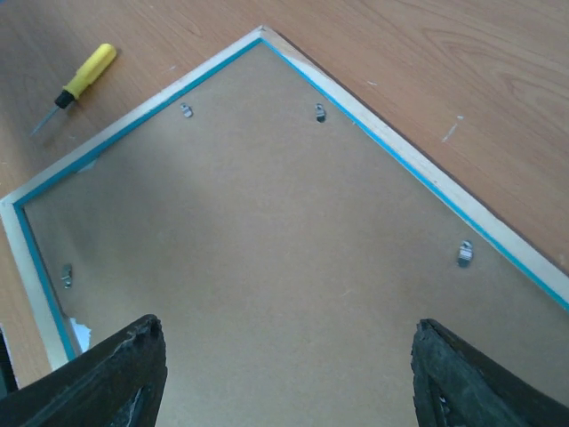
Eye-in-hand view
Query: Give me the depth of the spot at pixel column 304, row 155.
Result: 32.6 centimeters
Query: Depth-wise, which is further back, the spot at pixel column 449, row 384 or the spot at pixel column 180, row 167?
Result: the spot at pixel column 180, row 167
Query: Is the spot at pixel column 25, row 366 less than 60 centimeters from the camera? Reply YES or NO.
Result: YES
